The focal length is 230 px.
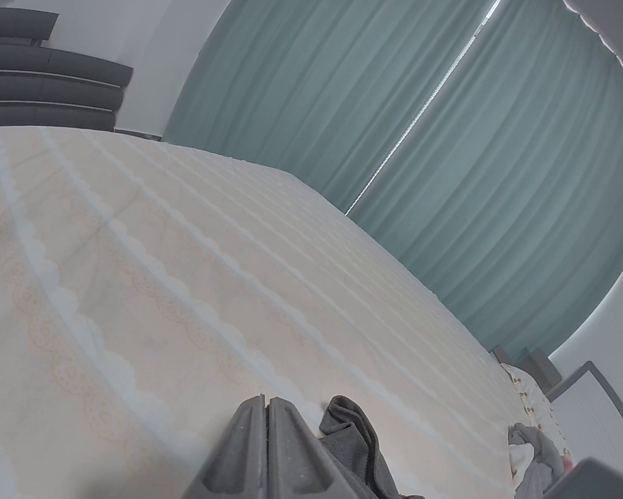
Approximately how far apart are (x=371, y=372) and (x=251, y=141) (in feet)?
5.273

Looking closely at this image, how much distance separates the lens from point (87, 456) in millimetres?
44

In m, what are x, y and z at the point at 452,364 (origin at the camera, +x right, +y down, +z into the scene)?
(0.319, 0.235, 0.439)

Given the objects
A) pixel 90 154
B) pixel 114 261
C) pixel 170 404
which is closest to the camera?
pixel 170 404

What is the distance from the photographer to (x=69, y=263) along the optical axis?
0.351ft

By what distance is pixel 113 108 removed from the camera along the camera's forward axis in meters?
1.166

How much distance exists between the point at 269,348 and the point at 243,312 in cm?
3.8

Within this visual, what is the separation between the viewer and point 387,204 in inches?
52.74

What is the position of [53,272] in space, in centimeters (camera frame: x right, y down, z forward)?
(-16.4, 0.8, 9.3)

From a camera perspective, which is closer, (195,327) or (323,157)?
(195,327)

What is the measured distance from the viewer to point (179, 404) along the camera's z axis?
3.69 inches

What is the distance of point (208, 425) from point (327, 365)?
0.408 ft

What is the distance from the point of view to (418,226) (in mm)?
1311

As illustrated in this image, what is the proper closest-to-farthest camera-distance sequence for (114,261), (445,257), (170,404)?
1. (170,404)
2. (114,261)
3. (445,257)

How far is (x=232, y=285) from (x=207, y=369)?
0.304 ft

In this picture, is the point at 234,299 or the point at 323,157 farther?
the point at 323,157

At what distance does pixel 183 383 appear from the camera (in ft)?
0.344

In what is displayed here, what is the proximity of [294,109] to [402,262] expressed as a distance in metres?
1.138

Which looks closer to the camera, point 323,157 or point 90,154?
point 90,154

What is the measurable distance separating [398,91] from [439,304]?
1135mm

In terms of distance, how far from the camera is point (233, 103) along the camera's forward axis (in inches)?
58.53

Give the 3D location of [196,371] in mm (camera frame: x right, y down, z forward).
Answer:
(-68, 73, 117)

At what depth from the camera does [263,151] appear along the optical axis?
1.486 meters
